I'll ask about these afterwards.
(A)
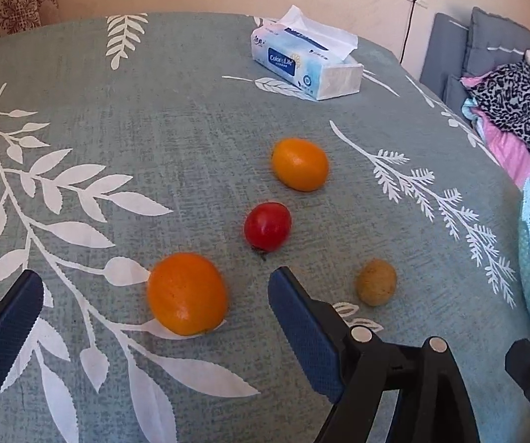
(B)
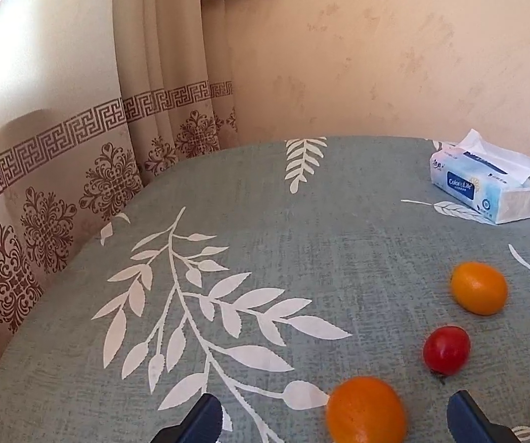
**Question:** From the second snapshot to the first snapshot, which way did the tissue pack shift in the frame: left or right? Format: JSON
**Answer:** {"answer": "left"}

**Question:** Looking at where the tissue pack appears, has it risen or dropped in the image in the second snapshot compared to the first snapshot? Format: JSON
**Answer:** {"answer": "dropped"}

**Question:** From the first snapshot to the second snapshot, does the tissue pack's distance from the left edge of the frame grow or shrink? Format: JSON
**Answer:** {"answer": "grow"}

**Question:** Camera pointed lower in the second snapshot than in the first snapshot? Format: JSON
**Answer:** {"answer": "no"}

